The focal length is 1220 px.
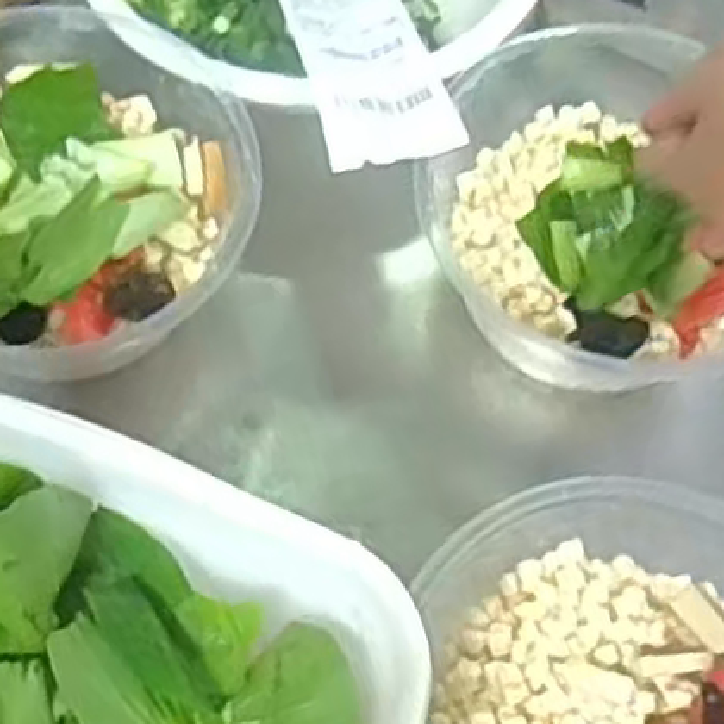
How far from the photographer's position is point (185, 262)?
1.620ft

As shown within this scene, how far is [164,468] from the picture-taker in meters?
0.342

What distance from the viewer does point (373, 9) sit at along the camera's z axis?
1.779 feet

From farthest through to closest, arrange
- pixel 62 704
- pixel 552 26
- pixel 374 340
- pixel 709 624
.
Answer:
pixel 552 26, pixel 374 340, pixel 709 624, pixel 62 704

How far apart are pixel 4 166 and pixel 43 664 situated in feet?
0.777

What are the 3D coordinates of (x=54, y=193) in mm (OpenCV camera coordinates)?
(-122, -66, 477)

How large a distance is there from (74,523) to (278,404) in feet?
0.595

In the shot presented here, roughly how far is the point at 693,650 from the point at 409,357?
0.582 ft

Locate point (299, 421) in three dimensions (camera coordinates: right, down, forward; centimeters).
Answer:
(-2.6, 2.5, 50.5)

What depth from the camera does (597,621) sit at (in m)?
0.439

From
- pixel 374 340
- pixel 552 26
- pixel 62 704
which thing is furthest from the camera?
pixel 552 26

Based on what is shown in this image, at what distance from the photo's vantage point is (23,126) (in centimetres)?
49.7

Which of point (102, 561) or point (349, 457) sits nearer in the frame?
point (102, 561)

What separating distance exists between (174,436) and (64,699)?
19.6cm

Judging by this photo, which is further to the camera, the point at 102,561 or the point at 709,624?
the point at 709,624

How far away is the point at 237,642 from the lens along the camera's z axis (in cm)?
34.9

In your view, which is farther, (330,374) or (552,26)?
(552,26)

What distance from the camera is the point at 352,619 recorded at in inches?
13.93

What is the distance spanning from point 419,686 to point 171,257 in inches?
9.01

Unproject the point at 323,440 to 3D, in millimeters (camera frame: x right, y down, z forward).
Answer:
(-16, 33, 505)

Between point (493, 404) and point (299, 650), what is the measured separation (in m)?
0.214

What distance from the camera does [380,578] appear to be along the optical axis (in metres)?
0.341

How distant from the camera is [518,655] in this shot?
1.413 ft
